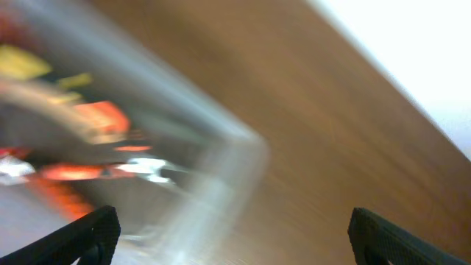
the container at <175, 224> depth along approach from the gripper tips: 13.7cm
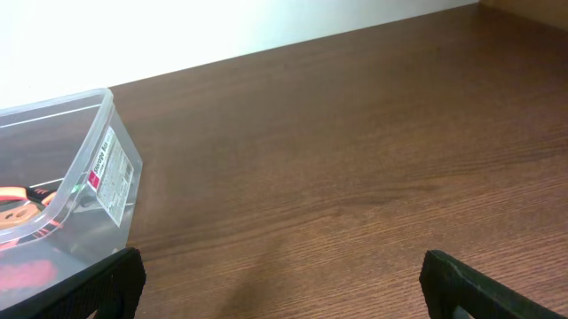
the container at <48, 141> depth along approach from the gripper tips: 24.9cm
